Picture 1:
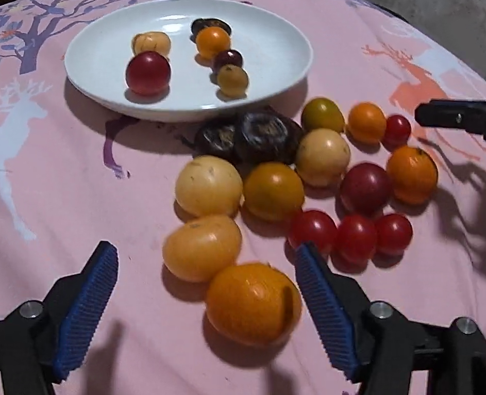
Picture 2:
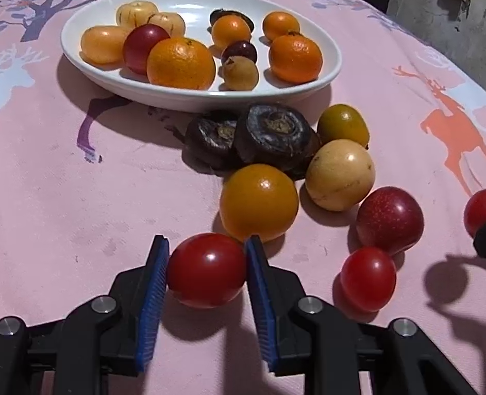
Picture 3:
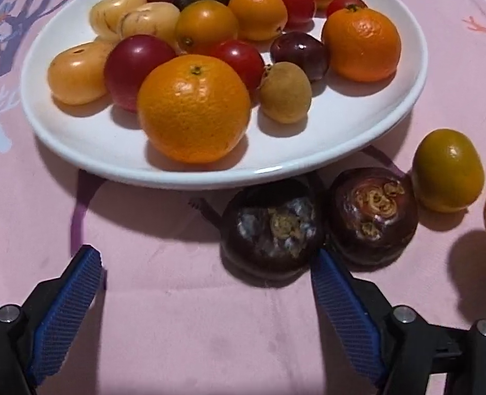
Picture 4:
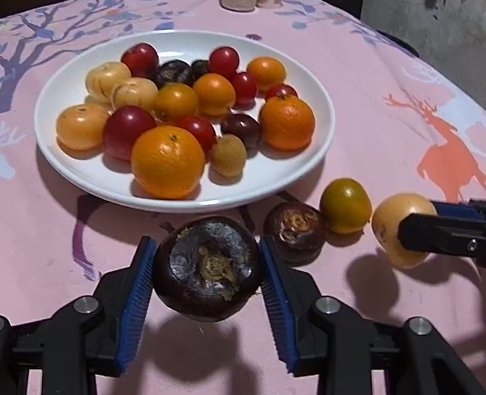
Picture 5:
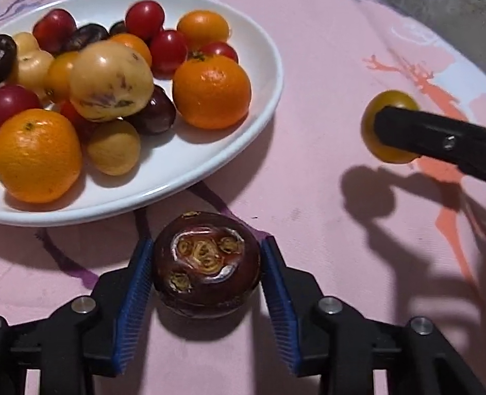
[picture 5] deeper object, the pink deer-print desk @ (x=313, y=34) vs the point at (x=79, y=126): The pink deer-print desk @ (x=313, y=34).
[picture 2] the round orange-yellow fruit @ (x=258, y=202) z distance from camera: 14.1 centimetres.
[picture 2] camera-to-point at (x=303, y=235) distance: 17.0 centimetres.
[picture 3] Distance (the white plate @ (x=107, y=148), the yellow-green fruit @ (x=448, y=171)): 15.6 centimetres.
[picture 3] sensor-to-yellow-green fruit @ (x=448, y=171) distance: 11.3 centimetres.
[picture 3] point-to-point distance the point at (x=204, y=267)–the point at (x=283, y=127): 7.6 centimetres.
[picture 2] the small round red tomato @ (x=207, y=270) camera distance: 10.7 centimetres.
